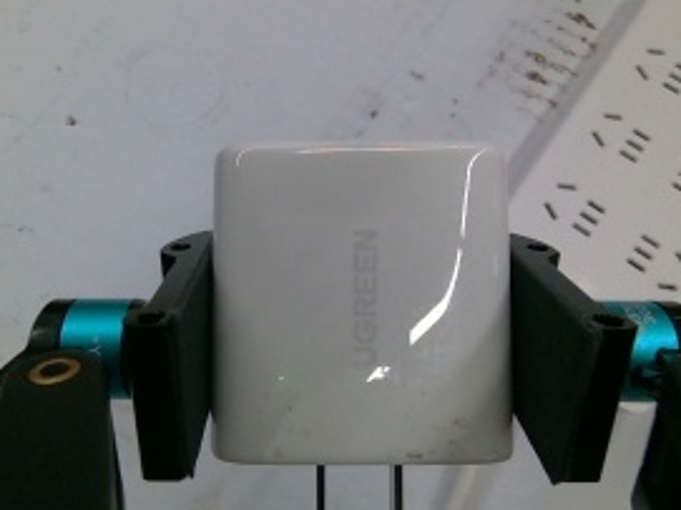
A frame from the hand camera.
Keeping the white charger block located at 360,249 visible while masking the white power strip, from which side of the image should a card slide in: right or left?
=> right
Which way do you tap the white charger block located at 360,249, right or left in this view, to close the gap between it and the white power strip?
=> right
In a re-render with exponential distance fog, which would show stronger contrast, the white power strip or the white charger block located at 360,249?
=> the white charger block
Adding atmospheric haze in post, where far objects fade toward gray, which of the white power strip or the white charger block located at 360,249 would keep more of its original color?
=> the white charger block
